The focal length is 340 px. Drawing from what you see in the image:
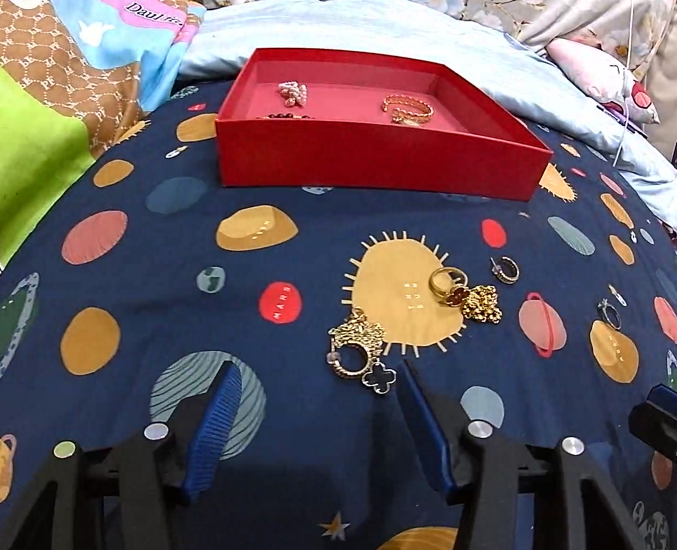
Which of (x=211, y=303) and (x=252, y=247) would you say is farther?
(x=252, y=247)

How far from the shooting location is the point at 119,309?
13.8 cm

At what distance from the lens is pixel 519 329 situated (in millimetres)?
160

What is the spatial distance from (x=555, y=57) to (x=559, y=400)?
129.1cm

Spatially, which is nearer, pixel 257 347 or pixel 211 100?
pixel 257 347

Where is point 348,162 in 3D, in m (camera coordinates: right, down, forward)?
(0.007, -0.071, 0.203)

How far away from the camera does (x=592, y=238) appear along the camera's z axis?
0.744ft

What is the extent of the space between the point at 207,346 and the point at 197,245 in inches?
2.51

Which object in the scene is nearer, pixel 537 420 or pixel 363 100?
pixel 537 420

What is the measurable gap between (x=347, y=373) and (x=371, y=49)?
1.563 feet

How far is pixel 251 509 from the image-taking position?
9.4 centimetres

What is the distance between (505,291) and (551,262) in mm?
55

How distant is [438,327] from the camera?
0.515ft

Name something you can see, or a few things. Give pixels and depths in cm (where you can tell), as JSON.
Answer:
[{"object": "red box", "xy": [370, 159], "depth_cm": 20.2}, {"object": "gold chain", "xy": [359, 346]}]

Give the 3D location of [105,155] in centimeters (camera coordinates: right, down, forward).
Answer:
(-21.0, -11.1, 23.6)

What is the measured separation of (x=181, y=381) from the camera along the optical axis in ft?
0.399

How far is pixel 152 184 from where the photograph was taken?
0.677 feet

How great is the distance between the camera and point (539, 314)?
16.9 cm
